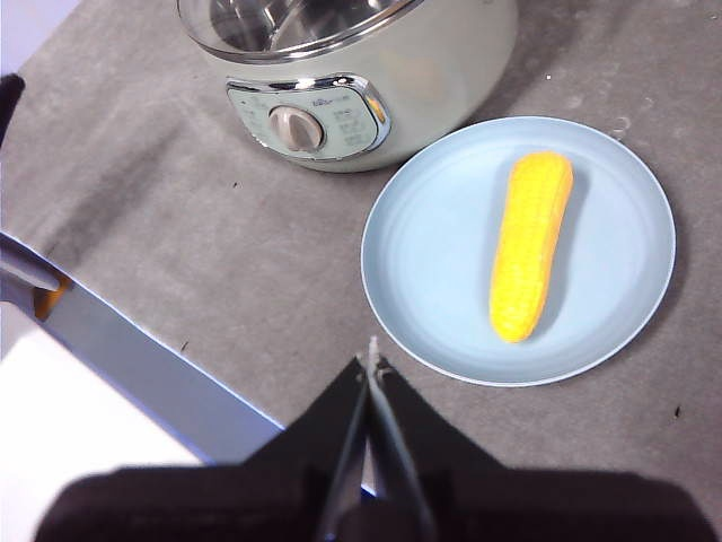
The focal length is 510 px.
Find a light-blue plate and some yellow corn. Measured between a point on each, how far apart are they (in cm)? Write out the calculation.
Light-blue plate: pixel (434, 219), depth ≈ 38.6 cm
Yellow corn: pixel (539, 180), depth ≈ 33.1 cm
Difference in the image plane ≈ 6.4 cm
Depth difference = 38.6 - 33.1 = 5.5 cm
Total distance = sqrt(difference in the image plane^2 + depth difference^2) = sqrt(6.4^2 + 5.5^2) = 8.4 cm
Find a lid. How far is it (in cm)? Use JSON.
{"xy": [239, 31], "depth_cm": 40.8}
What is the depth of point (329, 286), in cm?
39.5
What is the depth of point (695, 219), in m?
0.330
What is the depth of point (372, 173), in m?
0.433
